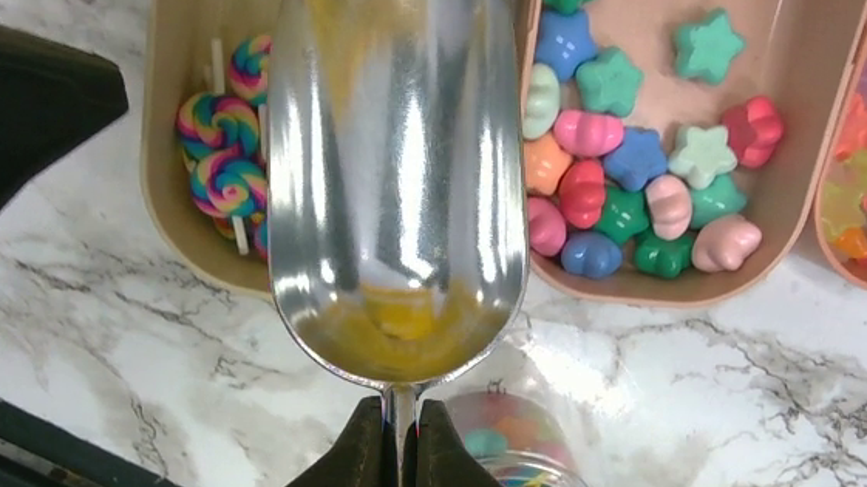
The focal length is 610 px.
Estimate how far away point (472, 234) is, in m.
0.134
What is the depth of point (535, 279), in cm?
25.2
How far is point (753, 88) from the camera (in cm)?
21.7
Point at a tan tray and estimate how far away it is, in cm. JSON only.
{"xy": [206, 0], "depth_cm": 20.1}
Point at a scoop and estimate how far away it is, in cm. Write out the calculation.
Position in the image: (399, 235)
Edge pixels: (271, 263), (526, 263)
Apparent span = 526 - 271 = 255 px
Actual span ≈ 5.7 cm
Distance from the camera = focal length × actual span / apparent span = 610 × 5.7 / 255 = 13.6 cm
